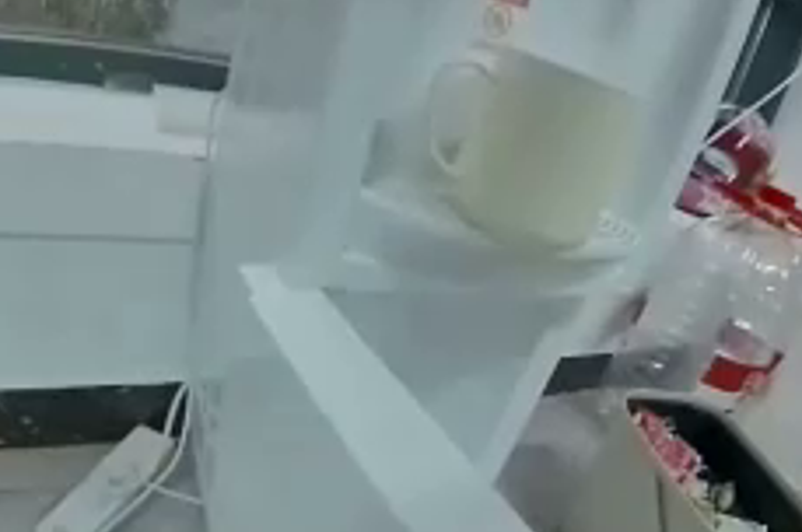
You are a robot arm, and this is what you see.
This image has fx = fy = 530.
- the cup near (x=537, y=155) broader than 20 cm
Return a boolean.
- false
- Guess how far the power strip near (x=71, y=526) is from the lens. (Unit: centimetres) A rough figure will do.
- Looks like 48 cm.
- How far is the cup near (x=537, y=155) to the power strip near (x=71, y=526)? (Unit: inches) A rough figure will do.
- I'd say 22 in.
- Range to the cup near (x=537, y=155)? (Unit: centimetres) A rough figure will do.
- 25 cm, roughly.
